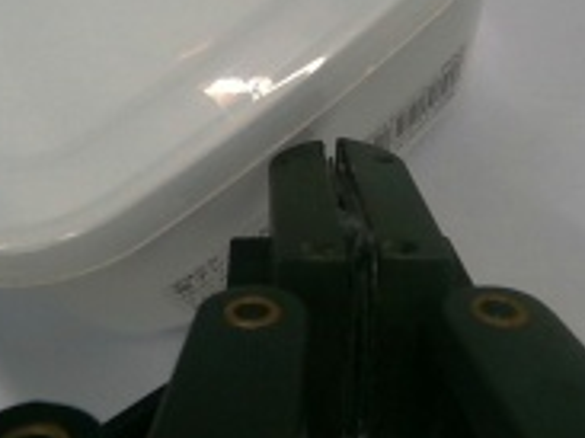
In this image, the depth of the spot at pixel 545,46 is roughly sixteen centimetres.
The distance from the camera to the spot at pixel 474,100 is sixteen centimetres.
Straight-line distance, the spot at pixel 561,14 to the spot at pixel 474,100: three centimetres.
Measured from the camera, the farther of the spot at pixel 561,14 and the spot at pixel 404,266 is the spot at pixel 561,14.
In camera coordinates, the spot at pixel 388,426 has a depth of eight centimetres.
